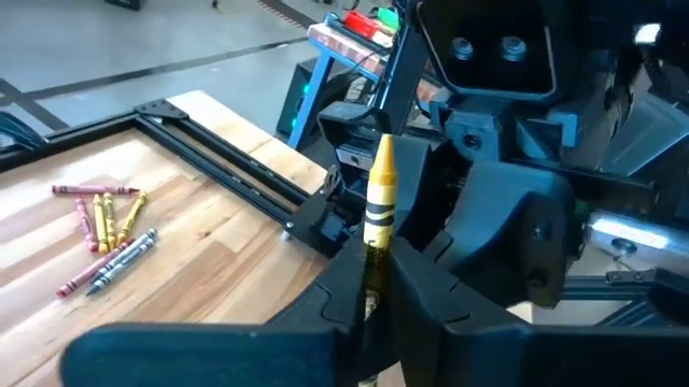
Does the straight-line distance between the gripper's fingertips and the grey crayon at 103,281 exceed 0.5 metres? Nope
Is the yellow crayon at 99,213 down or up from the grey crayon at 103,281 as it appears in the image? up
Would the gripper's fingertips be past the yellow crayon at 99,213 after a 0.41 metres push forward? Yep
As pictured, are the gripper fingers to the left or the right of the yellow crayon at 99,213? right
